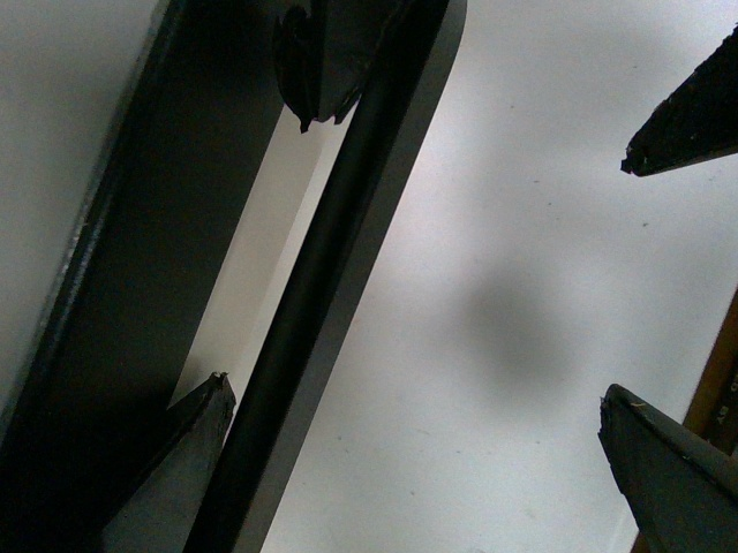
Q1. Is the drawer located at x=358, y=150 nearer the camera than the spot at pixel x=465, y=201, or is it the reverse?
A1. drawer located at x=358, y=150

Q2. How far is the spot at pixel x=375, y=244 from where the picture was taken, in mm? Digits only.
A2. 96

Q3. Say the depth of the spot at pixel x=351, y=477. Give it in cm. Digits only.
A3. 22.7

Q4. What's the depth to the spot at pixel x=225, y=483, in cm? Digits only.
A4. 7.9

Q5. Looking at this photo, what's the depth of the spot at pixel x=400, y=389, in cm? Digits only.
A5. 22.4

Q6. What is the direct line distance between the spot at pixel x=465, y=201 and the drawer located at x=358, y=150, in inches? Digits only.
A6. 5.9

